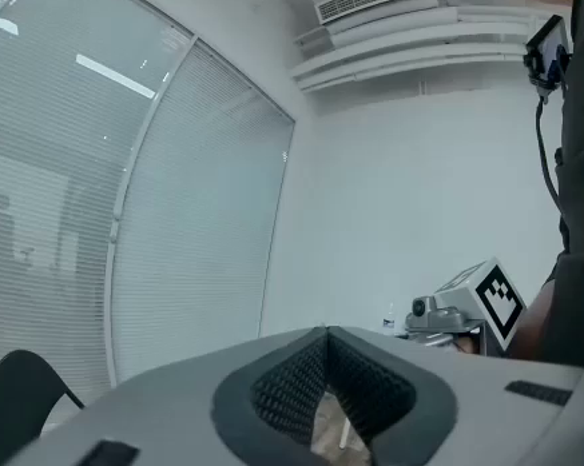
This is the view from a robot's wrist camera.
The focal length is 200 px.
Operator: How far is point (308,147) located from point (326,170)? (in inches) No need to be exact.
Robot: 15 in
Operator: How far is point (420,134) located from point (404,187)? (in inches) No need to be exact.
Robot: 20 in
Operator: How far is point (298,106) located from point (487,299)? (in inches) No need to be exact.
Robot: 86 in
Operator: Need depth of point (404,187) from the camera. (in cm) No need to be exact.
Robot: 138 cm
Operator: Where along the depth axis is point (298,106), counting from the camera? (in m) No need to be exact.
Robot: 1.84 m
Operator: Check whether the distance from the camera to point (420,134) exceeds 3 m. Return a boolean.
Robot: False
